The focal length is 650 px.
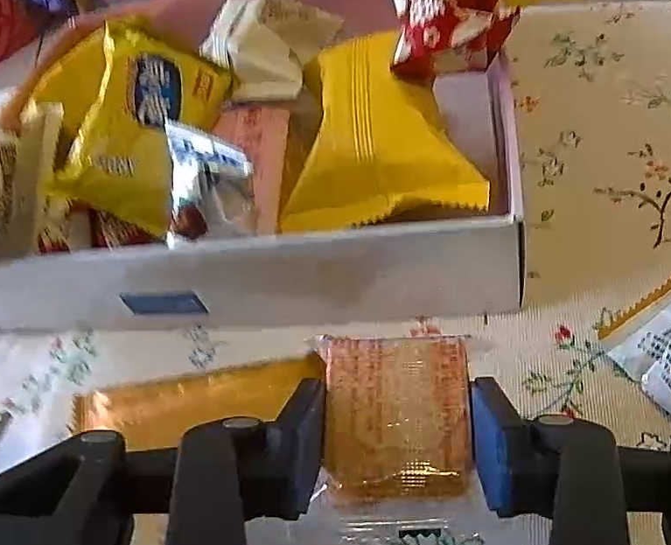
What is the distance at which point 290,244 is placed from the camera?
0.638 feet

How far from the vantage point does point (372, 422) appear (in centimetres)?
13.1

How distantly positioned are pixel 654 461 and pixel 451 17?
17.9cm

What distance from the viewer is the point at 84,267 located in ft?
0.710

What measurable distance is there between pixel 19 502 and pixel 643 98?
27.9 centimetres

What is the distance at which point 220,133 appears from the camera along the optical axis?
265 mm

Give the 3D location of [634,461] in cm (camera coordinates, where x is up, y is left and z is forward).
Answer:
(-2.8, -4.3, 8.6)

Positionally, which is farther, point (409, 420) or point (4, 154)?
point (4, 154)

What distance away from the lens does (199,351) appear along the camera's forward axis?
0.234 metres

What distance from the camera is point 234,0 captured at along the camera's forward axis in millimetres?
284

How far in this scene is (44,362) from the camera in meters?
0.254

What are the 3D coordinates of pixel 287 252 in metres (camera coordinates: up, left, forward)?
(0.006, 0.015, 0.198)

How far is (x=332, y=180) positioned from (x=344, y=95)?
3.4cm

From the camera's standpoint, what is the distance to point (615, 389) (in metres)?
0.186

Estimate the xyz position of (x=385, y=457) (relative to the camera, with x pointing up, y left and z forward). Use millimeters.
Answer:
(-37, -9, 126)

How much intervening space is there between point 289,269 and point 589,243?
10.8cm

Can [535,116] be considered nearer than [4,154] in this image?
No

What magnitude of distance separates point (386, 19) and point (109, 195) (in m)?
0.184

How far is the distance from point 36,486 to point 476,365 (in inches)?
5.99

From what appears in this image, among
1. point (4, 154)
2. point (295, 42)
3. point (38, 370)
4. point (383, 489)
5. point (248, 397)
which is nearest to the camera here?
point (383, 489)

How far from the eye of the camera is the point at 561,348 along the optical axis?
201mm

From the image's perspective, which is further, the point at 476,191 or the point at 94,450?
the point at 476,191

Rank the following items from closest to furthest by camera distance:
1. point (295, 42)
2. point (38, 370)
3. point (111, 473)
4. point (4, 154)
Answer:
point (111, 473), point (4, 154), point (38, 370), point (295, 42)
